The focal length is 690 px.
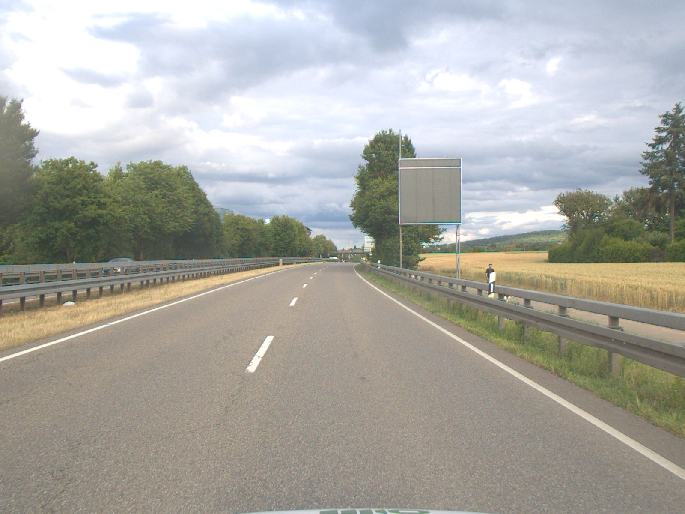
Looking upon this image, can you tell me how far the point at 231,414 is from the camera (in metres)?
6.59

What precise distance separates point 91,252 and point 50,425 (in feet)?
237

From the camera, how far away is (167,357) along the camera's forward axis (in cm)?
1028

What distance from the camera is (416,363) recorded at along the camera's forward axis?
9.92 meters

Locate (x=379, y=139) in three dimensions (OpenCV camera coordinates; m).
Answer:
(3.55, -10.76, 66.60)

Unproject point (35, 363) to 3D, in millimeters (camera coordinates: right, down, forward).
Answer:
(-4236, 1397, 9512)

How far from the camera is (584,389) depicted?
7.98m

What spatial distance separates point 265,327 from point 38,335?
436cm

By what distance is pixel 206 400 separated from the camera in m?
7.20

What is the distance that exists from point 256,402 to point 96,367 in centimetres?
310

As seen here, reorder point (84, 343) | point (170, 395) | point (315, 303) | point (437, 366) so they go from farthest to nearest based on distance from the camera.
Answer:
point (315, 303), point (84, 343), point (437, 366), point (170, 395)

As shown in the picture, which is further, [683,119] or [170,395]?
[683,119]

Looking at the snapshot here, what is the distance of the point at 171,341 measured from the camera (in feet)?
39.3

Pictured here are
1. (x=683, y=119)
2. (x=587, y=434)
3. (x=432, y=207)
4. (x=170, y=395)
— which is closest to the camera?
(x=587, y=434)

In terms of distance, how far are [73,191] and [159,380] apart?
54.0m

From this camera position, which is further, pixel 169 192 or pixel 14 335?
pixel 169 192

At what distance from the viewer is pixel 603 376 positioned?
9.19 m

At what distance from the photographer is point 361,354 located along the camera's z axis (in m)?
10.8

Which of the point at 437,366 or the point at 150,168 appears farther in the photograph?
the point at 150,168

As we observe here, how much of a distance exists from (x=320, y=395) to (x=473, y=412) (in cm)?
170

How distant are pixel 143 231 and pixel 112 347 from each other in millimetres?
61209

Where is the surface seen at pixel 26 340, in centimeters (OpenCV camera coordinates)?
(-526, 132, 1149)

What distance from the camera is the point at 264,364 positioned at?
9.55 m
